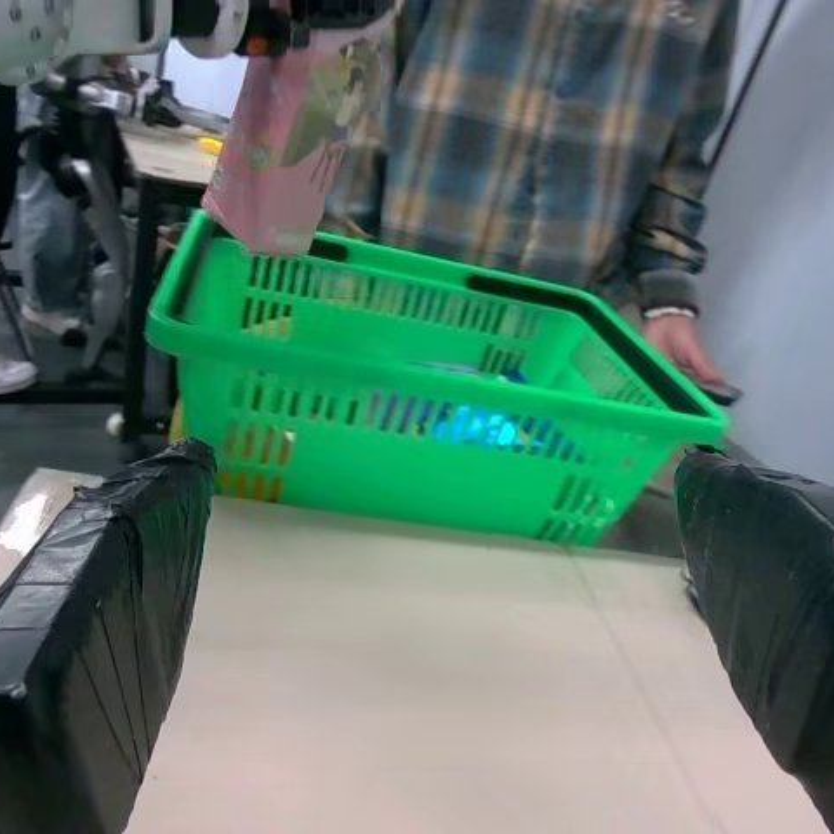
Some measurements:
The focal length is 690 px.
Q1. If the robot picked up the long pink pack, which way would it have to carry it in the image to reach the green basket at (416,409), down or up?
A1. down

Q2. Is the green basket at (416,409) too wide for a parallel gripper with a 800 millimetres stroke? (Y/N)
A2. N

